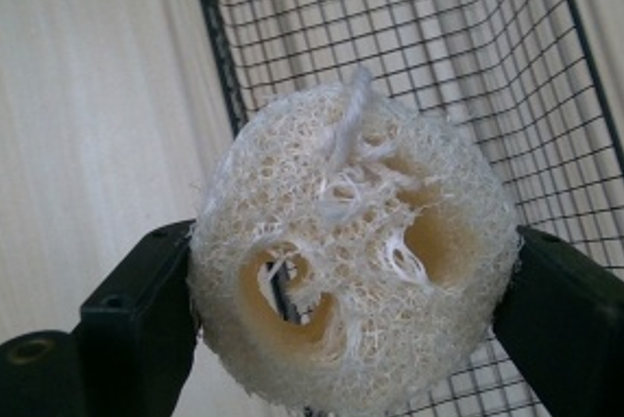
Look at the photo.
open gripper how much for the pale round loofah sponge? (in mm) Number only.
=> 50
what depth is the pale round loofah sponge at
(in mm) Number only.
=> 70
